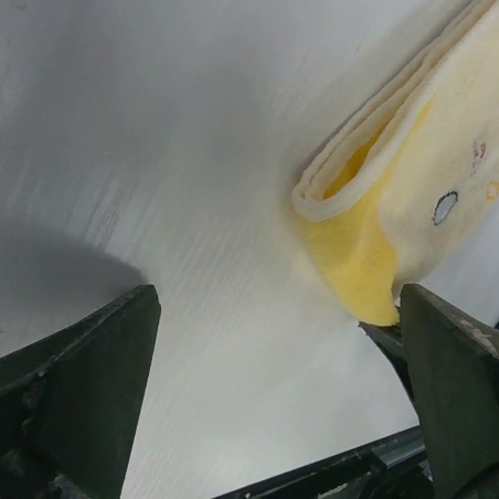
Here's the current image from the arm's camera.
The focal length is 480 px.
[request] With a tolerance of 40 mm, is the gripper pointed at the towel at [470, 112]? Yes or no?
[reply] no
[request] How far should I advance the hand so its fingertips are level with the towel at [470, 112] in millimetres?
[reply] 101
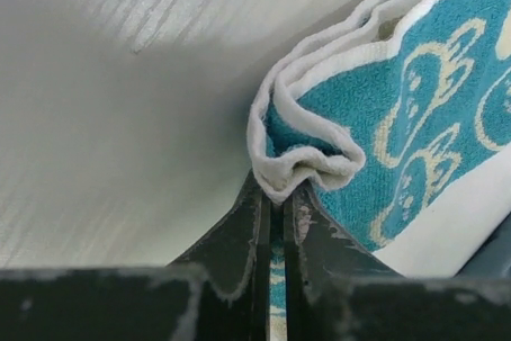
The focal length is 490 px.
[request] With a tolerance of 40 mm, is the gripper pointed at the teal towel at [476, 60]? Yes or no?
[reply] no
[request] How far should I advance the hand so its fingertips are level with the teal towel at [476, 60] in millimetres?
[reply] 62
